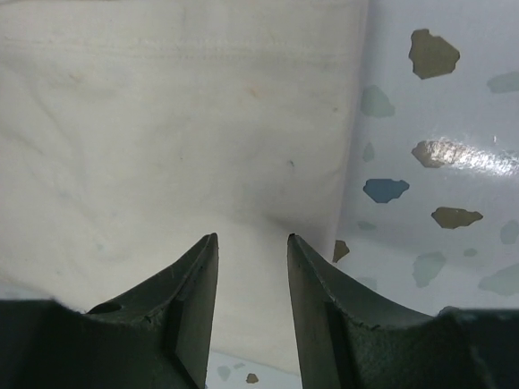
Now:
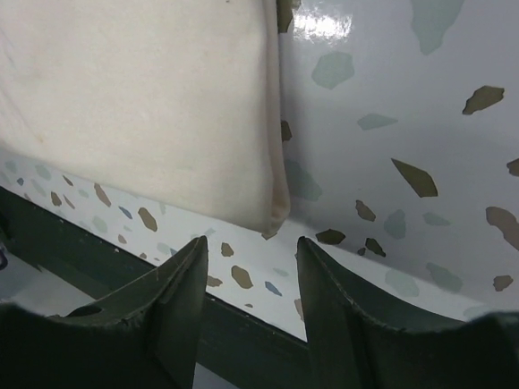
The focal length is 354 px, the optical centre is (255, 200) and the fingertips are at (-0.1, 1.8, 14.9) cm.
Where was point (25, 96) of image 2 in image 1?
[100, 269]
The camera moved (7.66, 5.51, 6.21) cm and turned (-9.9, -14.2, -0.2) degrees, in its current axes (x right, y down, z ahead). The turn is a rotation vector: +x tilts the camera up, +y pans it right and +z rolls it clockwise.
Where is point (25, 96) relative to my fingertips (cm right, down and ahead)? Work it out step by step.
Match in image 1: (100, 269)
Lens distortion: small
Corrected for the turn = (100, 269) rotated by (9.9, 14.2, 0.2) degrees = (198, 204)
Parallax in x = 198 − 25 = 173 px
Pixels from centre = 198 − 255 = -57 px
Depth = (focal length × move right − pixels from centre × move ahead) / parallax = (354 × 7.66 − (-57) × 6.21) / 173 = (2711.64 − (-353.97)) / 173 = 3065.61 / 173 = 17.7 cm
Right of the camera ≈ -11.7 cm
Down from the camera ≈ -5.3 cm
From the fingertips = (right, down, depth) − fingertips = (-11.7, -5.3, 17.7) − (-0.1, 1.8, 14.9) = (-11.6, -7.1, 2.8) cm
Would the fingertips close on that exact spot? no
